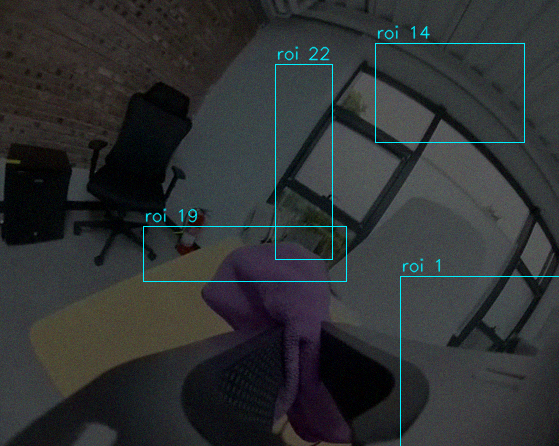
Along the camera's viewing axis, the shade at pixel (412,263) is 17cm out.
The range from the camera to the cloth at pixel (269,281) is 10cm.
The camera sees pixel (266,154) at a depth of 150cm.
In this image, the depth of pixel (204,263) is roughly 45cm.
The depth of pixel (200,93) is 159cm.
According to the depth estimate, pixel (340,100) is 154cm from the camera.
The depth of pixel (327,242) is 172cm.
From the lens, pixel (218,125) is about 164cm away.
